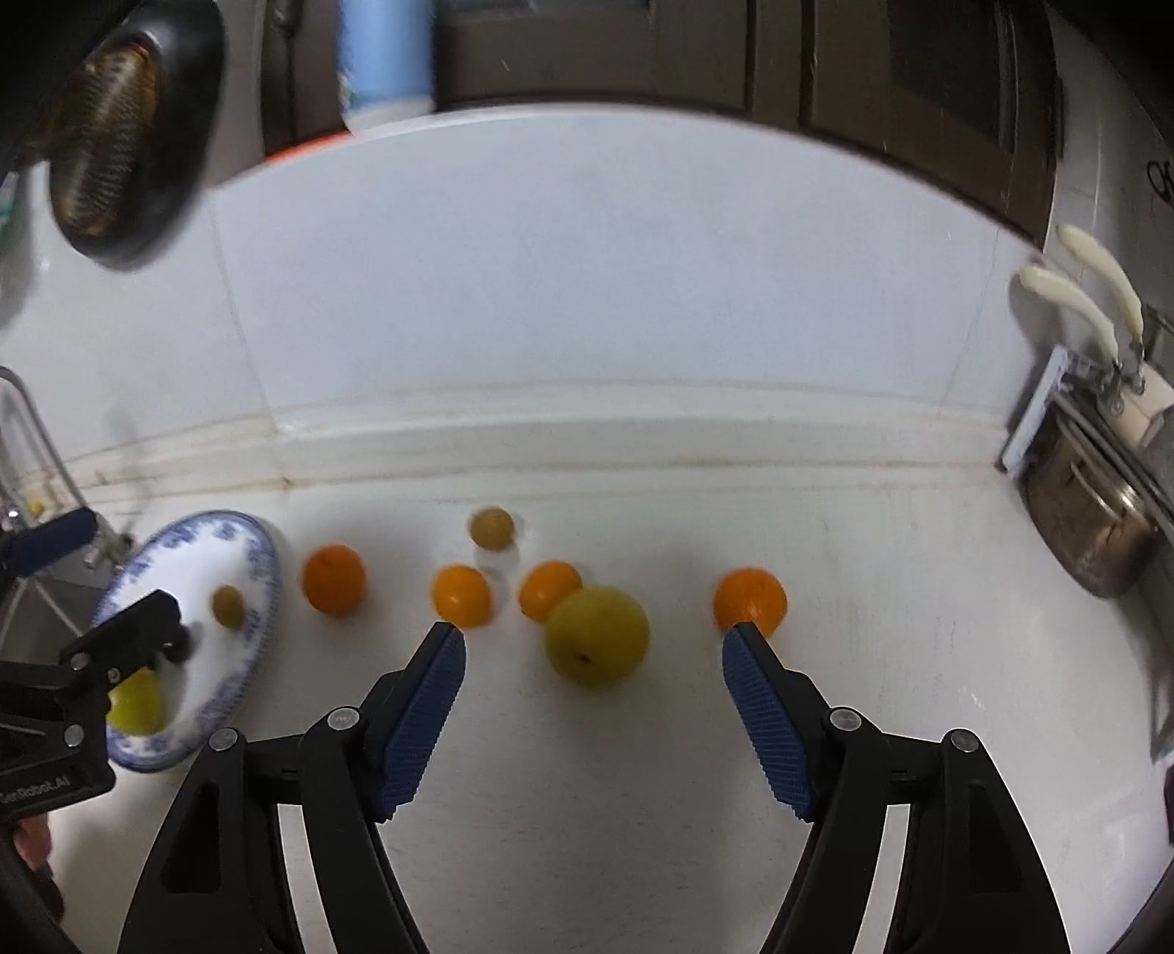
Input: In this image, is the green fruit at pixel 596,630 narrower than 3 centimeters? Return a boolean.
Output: False
